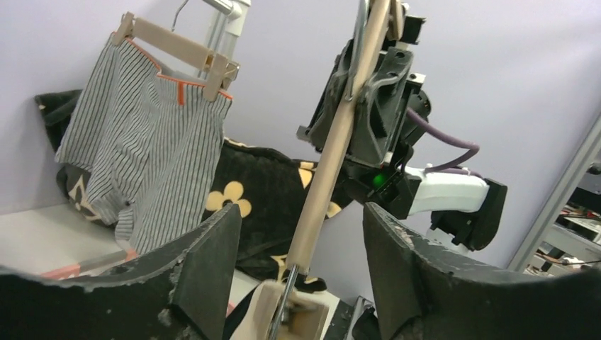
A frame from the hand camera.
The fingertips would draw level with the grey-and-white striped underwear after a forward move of 231 millimetres.
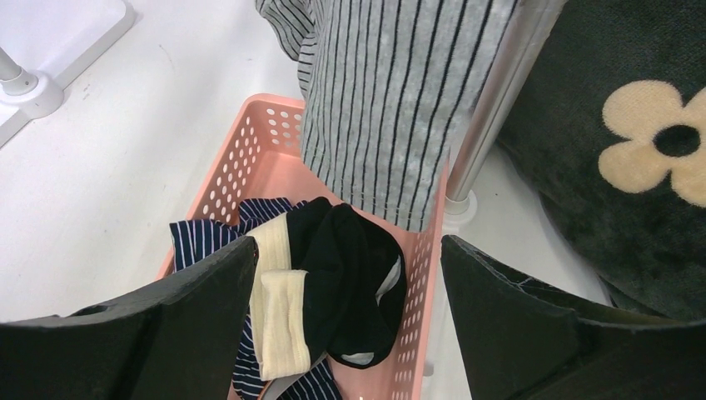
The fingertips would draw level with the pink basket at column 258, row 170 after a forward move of 207 millimetres.
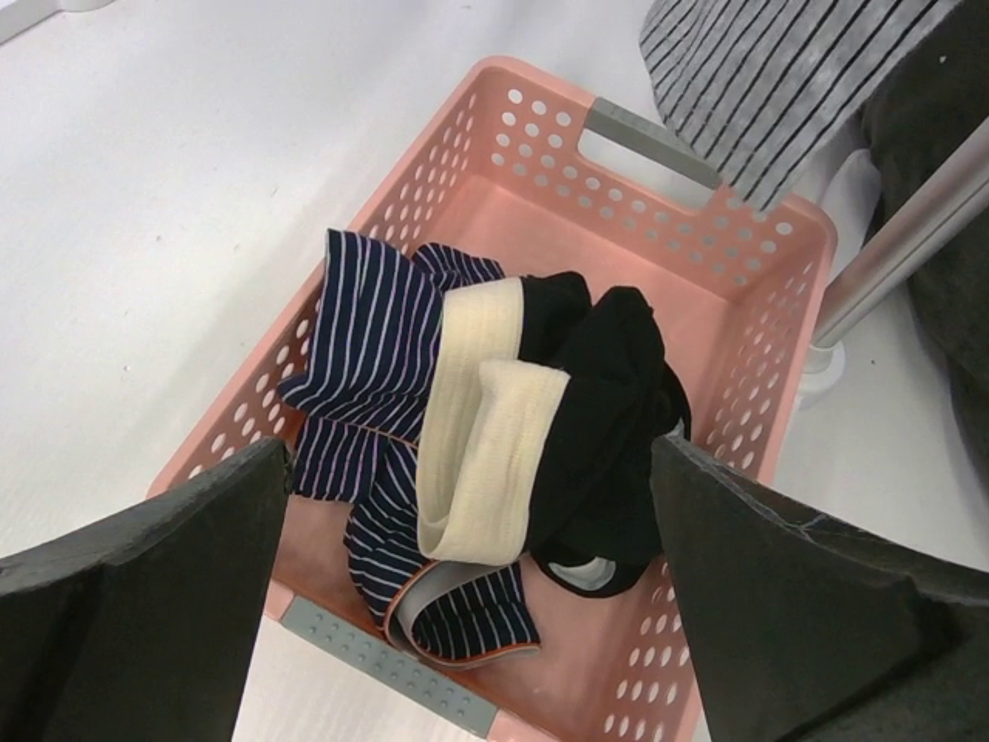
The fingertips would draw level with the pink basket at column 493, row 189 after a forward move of 275 millimetres.
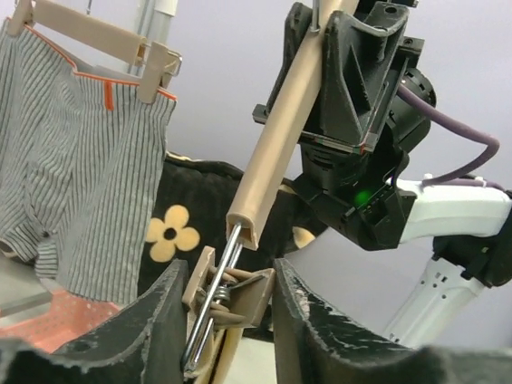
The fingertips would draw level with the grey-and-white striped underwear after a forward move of 266 millimetres.
